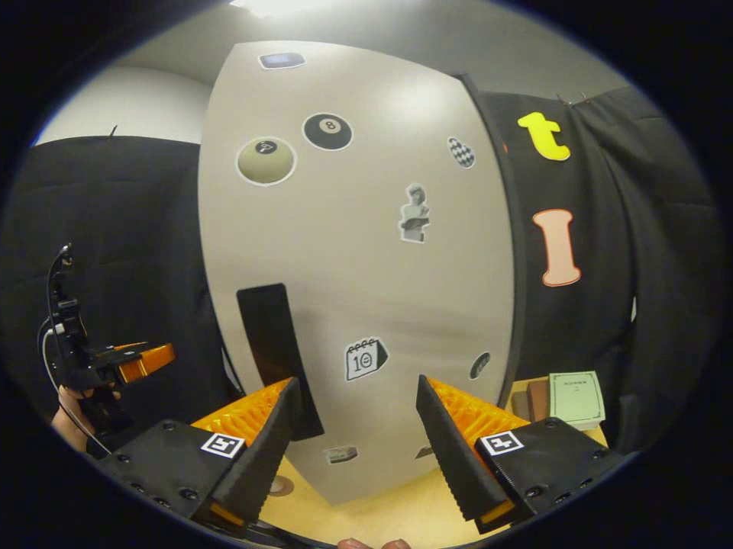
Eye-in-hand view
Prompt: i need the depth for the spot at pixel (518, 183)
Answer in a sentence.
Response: The spot at pixel (518, 183) appears at a camera distance of 27.7in.

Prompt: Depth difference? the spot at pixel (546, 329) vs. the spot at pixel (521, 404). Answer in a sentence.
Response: Seen from the camera, the spot at pixel (546, 329) lies further off than the spot at pixel (521, 404) by about 7.0in.

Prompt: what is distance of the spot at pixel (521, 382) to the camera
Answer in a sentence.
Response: The distance between the lens and the spot at pixel (521, 382) is 25.9in.

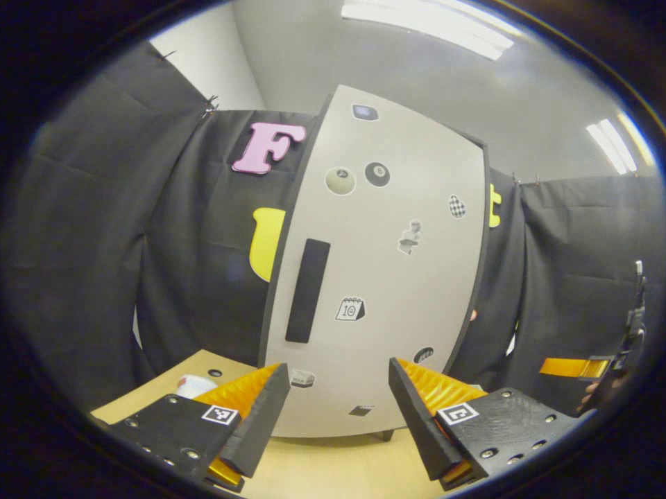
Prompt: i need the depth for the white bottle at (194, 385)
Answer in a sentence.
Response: The white bottle at (194, 385) appears at a camera distance of 17.3in.

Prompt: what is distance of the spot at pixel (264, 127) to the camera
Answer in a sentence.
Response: The distance between the lens and the spot at pixel (264, 127) is 37.5in.

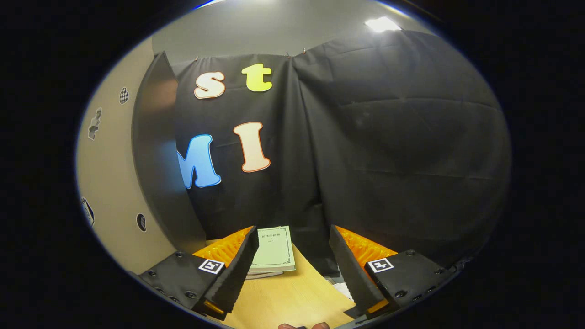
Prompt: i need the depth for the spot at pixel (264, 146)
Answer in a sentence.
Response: The spot at pixel (264, 146) appears at a camera distance of 32.4in.

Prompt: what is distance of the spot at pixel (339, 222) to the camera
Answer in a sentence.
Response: The distance between the lens and the spot at pixel (339, 222) is 28.7in.

